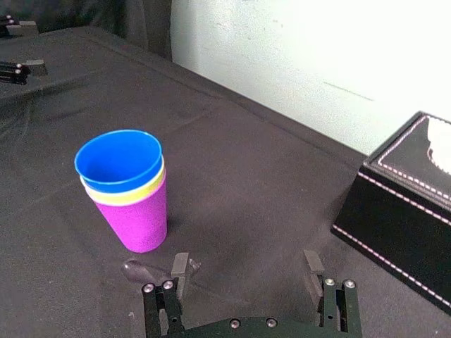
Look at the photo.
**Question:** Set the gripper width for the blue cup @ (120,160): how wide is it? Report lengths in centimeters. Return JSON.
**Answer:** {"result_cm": 6.1}

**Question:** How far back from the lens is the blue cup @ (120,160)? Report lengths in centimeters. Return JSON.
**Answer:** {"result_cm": 23.7}

